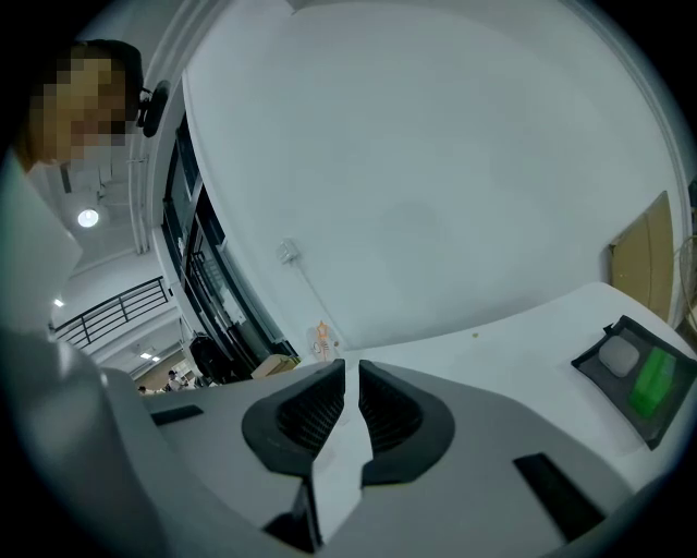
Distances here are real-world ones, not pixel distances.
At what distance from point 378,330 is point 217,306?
2539mm

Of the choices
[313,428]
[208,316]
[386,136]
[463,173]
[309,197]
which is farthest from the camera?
[208,316]

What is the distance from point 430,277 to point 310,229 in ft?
1.491

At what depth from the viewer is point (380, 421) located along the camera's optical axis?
7.6 centimetres

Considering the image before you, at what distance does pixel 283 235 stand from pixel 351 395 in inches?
25.12

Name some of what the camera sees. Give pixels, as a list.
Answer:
- green panel [653,384]

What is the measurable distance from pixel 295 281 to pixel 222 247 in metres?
1.556

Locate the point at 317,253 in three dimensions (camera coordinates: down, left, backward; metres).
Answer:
(-0.101, 0.131, -0.623)

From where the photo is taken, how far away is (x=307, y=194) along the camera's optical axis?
55.5cm

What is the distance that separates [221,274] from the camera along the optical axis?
158.5 centimetres

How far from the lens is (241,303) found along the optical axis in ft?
5.339

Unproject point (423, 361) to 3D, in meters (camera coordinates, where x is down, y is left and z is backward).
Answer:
(0.205, -0.180, -0.369)

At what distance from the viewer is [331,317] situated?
70.3cm

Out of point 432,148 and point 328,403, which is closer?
point 328,403

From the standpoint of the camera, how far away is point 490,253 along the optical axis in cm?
37.8

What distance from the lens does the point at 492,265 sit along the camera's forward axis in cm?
38.4

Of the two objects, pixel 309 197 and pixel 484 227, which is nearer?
pixel 484 227

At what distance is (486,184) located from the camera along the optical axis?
1.076ft
